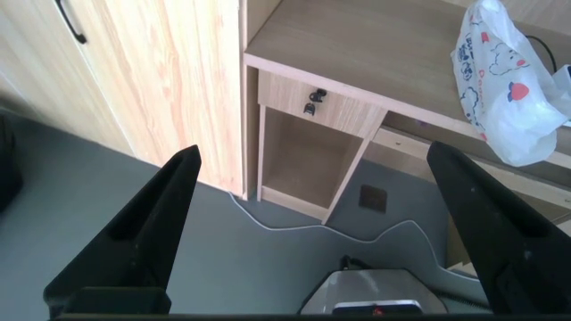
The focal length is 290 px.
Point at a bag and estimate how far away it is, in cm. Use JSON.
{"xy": [516, 106], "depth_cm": 42.7}
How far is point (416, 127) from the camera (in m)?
0.62
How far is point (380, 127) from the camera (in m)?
0.62
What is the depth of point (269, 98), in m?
0.65
